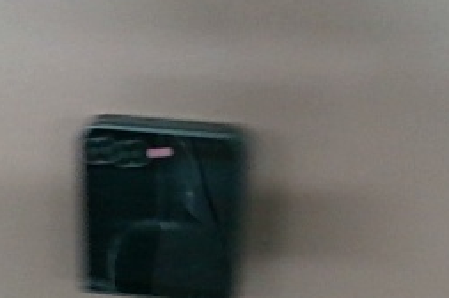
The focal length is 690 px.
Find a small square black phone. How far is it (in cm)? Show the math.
Position in the image: (162, 210)
Opposite edges: (84, 203), (243, 215)
Size in the image = √((243 - 84)² + (215 - 203)²) = 159 px
Real size ≈ 6.9 cm
Depth = focal length × real size / size in the image = 690 × 6.9 / 159 = 29.9 cm
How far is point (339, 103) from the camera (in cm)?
28.4
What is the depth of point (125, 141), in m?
0.287
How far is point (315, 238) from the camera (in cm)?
31.1
